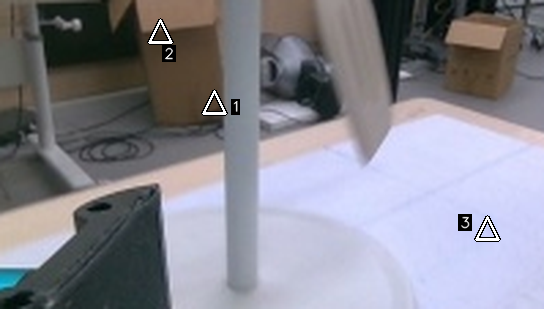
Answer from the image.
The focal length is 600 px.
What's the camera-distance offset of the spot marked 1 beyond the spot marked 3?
I'd say 6.5 ft.
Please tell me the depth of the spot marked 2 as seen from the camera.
That's 7.3 ft.
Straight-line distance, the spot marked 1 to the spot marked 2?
About 1.2 ft, straight-line.
